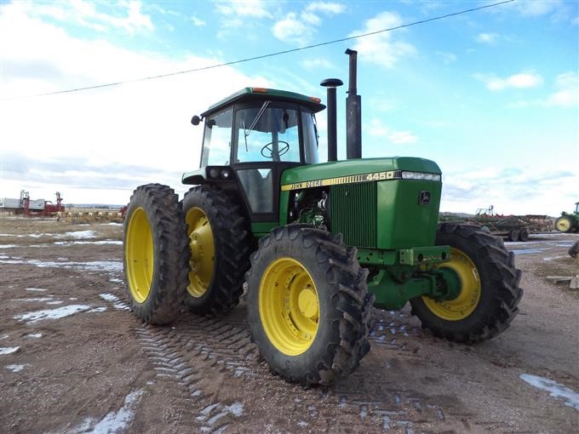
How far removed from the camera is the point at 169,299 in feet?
14.7

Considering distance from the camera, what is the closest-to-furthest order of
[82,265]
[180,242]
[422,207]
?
1. [422,207]
2. [180,242]
3. [82,265]

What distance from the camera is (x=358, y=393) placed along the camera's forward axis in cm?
312

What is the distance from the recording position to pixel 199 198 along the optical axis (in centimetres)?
536

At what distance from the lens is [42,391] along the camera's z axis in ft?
10.1

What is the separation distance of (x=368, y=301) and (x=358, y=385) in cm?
76

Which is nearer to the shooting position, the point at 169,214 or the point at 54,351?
the point at 54,351

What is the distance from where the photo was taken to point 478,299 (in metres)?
4.25

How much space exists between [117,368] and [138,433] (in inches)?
41.5

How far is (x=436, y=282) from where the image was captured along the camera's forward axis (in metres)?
4.31

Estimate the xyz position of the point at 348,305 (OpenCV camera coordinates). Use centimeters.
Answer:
(41, 61, 293)

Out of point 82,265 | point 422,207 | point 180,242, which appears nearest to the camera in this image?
point 422,207

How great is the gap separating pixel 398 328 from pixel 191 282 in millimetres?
2695

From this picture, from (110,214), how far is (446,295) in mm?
36607

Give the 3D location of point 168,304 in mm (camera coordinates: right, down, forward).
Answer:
(-1294, 931, 4484)

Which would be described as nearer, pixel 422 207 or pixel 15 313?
pixel 422 207

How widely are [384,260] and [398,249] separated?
0.16m

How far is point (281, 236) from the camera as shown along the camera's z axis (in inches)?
136

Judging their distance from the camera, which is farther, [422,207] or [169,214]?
[169,214]

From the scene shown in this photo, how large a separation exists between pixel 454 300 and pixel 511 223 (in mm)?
22135

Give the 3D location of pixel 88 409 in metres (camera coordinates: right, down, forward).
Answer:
(-1.36, 1.30, 2.83)

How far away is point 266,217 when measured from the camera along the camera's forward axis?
4852 mm

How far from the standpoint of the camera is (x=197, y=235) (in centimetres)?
537
